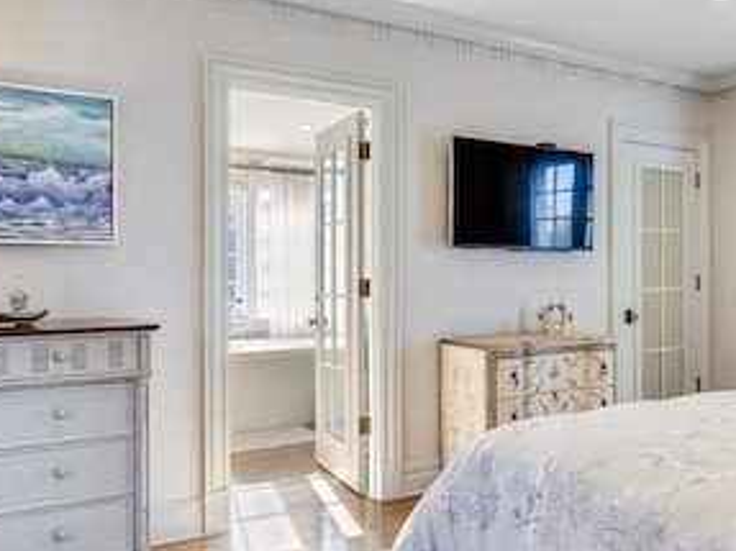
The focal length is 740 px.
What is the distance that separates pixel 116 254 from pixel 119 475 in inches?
37.8

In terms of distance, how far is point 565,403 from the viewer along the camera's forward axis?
397 cm

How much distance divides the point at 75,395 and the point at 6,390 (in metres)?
0.22

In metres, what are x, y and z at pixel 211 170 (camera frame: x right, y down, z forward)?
(-0.69, -0.48, 3.48)

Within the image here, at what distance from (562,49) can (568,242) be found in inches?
46.5

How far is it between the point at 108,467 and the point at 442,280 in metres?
1.99

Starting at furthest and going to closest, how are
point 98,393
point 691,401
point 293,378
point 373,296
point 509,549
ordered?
point 293,378, point 373,296, point 98,393, point 691,401, point 509,549

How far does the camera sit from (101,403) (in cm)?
283

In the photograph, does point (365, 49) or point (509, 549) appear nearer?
point (509, 549)

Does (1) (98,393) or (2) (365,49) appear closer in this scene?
(1) (98,393)

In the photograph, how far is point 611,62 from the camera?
15.3 feet

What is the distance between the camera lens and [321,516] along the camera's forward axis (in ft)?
12.2

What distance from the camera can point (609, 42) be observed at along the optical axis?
14.3ft

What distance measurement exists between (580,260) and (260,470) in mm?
2383

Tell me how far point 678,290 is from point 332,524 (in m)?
3.00

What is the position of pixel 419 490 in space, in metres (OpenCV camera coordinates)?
(0.30, 1.18, 4.04)

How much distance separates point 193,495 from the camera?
11.4 feet

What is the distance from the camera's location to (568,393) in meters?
3.97

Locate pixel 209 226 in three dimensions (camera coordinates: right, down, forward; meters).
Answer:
(-0.70, -0.22, 3.46)

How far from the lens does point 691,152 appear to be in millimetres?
5073

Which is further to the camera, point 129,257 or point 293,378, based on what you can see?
point 293,378

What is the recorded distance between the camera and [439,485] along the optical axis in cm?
212

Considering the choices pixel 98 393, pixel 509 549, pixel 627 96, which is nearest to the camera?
pixel 509 549
